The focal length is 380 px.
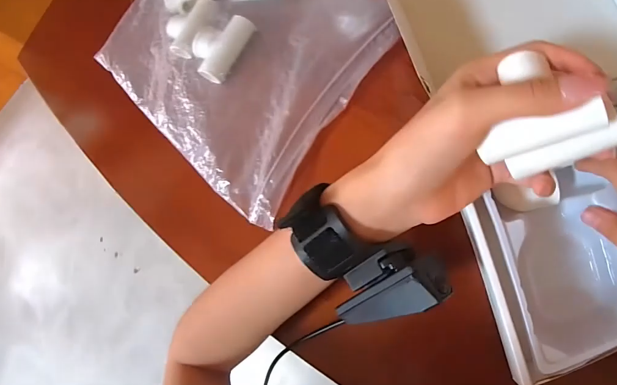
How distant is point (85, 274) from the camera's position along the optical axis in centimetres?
137.1

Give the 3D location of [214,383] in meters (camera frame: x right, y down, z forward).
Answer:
(-0.075, 0.135, 0.243)

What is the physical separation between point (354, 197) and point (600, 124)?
0.119 meters

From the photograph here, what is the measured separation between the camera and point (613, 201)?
0.556 ft

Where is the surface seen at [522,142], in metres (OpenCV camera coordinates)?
(0.092, -0.023, 0.143)

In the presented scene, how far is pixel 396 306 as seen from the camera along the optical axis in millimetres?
200

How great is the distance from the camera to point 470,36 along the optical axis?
21.4cm

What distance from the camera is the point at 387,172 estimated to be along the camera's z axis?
0.169 meters

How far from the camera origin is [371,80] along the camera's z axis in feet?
0.950

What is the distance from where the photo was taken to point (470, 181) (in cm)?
18.4

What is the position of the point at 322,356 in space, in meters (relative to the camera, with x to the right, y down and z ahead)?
(0.007, 0.123, 0.265)

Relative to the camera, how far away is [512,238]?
7.65 inches

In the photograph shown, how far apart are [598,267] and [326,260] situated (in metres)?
0.194

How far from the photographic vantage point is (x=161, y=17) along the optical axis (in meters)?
0.367
